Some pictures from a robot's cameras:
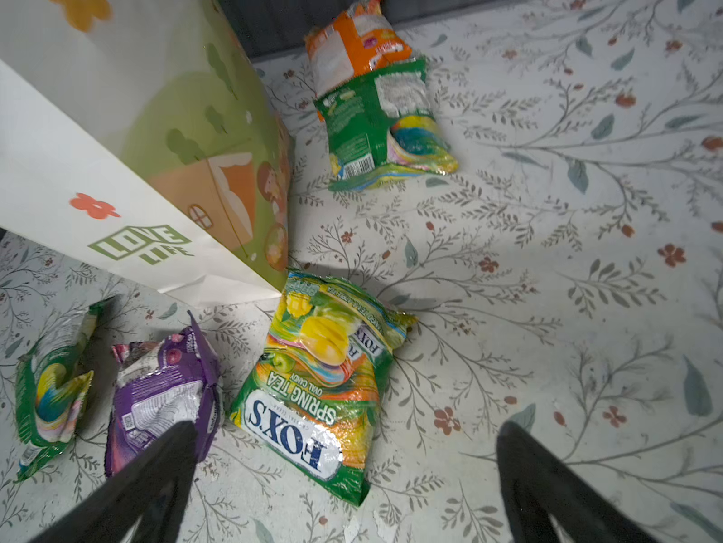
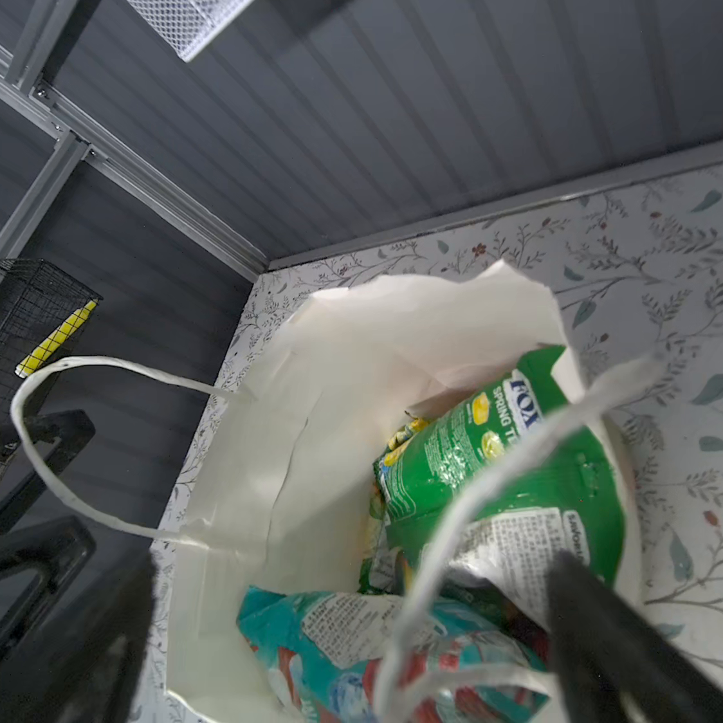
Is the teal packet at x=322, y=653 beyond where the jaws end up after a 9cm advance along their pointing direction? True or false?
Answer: false
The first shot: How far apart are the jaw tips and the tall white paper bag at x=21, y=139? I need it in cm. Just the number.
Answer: 19.6
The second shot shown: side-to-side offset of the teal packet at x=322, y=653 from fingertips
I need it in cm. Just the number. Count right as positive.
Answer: -1.1
